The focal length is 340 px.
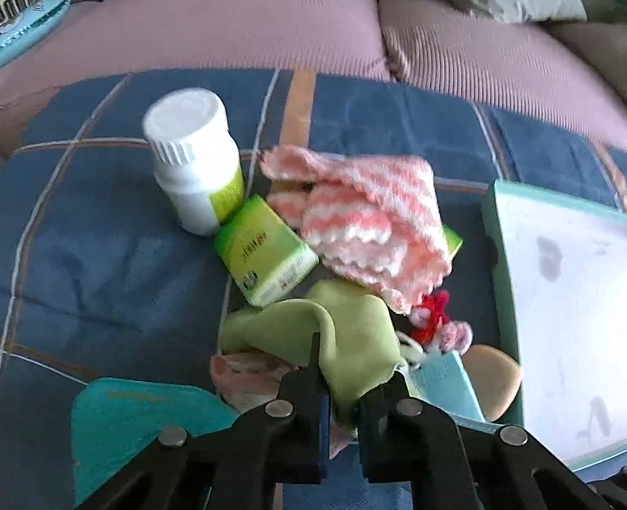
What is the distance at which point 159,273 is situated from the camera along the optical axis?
0.23m

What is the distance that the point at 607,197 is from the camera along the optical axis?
0.30 metres

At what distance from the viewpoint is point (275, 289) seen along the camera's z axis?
0.20 meters

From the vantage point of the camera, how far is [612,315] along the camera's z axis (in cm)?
22.4

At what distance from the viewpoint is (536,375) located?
0.661 ft

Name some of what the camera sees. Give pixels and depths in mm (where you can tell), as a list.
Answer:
- light green cloth [339,329]
- green box [266,257]: 199 mm
- white bottle [194,162]: 184 mm

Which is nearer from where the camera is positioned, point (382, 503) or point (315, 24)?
point (382, 503)

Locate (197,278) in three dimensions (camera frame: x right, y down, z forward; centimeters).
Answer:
(-8.1, 1.6, 22.8)

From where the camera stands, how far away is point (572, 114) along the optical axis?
39.1cm

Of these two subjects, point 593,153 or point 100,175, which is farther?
point 593,153

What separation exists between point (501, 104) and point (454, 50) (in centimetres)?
12.9

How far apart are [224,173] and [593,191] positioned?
402 millimetres

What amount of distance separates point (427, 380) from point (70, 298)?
0.25 metres

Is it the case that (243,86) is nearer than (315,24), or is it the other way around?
(243,86)

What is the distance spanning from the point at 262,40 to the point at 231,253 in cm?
35.4

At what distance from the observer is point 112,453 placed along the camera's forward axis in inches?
4.05

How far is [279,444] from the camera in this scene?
0.242 feet

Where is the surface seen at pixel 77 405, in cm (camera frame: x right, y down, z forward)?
(-10.5, 6.6, 11.3)
